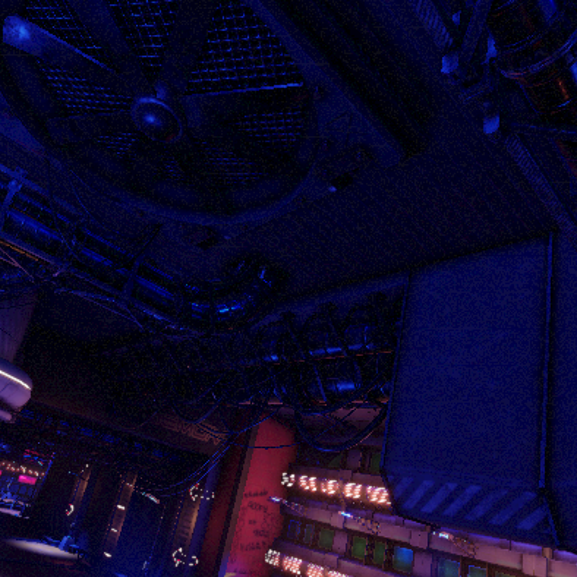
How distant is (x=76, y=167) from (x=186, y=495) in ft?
83.7

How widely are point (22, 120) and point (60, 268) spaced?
7.96 feet

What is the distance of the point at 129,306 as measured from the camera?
9.25m

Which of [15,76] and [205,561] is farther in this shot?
[205,561]

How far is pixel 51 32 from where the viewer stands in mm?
6545

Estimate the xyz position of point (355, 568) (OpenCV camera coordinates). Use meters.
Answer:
(3.46, 14.82, 23.30)

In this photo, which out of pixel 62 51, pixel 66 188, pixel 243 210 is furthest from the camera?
pixel 66 188

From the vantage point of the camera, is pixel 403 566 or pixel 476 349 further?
pixel 403 566

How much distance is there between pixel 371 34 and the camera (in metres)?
6.12

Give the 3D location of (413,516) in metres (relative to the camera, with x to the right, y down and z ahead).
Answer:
(2.45, 4.55, 9.03)

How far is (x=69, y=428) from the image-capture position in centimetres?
2529

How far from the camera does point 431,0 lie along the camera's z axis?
2.82 metres

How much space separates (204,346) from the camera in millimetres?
17093

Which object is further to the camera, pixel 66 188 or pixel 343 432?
pixel 343 432

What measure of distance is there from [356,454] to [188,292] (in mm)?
20236

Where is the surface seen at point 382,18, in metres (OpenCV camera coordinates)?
(1.10, -3.22, 6.36)

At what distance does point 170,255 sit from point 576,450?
1001 centimetres

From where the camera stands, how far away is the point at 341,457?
27.5 m

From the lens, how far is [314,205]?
9.79m

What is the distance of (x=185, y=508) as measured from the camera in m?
27.8

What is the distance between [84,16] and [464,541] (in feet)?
73.7

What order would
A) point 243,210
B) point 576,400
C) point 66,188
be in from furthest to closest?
point 66,188 > point 243,210 > point 576,400

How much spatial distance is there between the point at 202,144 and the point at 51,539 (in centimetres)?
4081
